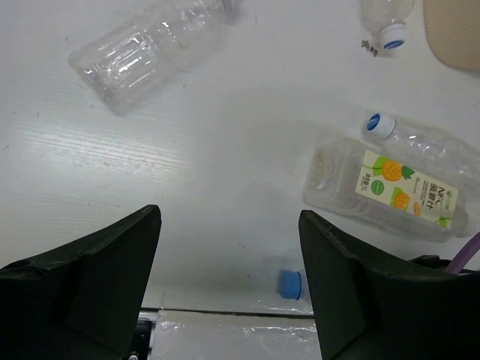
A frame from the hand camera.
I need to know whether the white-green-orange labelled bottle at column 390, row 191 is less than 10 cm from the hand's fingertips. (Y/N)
N
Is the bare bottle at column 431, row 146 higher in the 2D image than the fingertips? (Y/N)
Y.
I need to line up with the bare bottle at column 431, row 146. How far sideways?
29.1 cm right.
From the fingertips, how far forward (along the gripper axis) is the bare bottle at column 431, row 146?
Roughly 24.0 cm.
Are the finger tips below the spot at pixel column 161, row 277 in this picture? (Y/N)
N.
